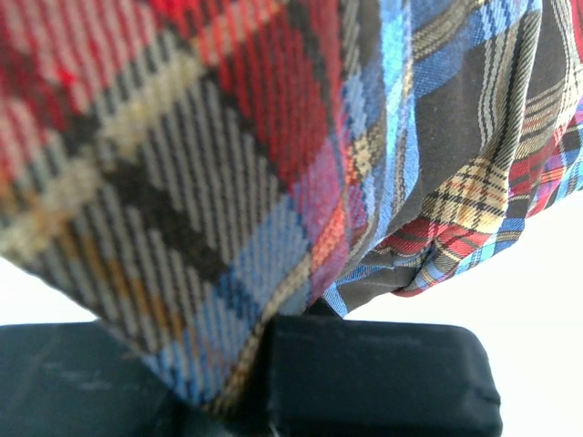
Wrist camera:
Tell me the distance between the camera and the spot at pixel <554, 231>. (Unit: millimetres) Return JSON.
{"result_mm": 271}
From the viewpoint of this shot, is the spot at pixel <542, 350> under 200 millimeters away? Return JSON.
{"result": false}
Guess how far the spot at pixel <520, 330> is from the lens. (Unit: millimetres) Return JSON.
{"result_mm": 306}
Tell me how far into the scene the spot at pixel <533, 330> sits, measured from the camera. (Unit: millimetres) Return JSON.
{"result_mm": 304}
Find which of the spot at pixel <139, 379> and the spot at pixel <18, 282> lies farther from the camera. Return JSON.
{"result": "spot at pixel <18, 282>"}
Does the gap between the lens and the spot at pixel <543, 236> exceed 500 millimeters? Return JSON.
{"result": false}
